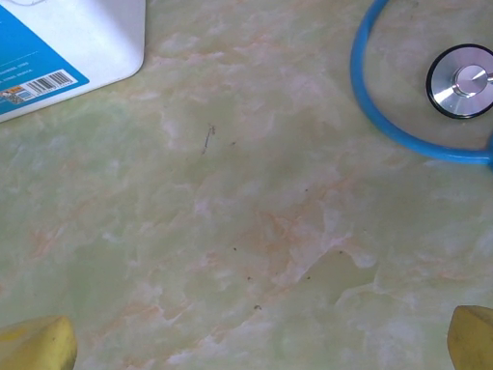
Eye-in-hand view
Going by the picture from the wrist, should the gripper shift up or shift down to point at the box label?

Shift up, then it points at the box label.

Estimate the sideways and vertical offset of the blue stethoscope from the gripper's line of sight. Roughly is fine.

Shift 5 inches to the right and 1 inch up.

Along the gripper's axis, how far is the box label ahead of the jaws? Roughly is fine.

Something like 10 inches.

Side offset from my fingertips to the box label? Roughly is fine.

My estimate is 8 inches to the left.

